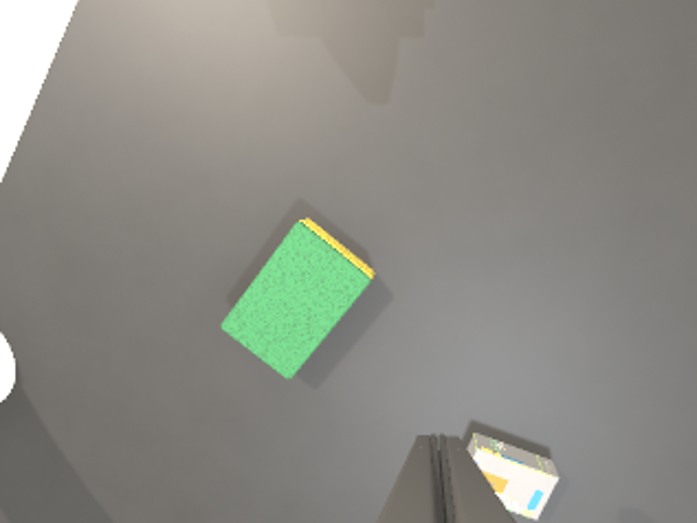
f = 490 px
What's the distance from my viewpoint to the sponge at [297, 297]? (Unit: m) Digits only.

0.336

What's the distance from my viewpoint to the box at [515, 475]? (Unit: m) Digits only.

0.337

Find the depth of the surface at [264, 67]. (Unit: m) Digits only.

0.341

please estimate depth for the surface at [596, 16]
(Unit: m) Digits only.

0.303

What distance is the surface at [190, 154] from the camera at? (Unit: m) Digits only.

0.360

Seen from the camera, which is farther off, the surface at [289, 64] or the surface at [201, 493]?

surface at [201, 493]

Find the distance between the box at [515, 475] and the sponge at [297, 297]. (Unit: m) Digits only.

0.202

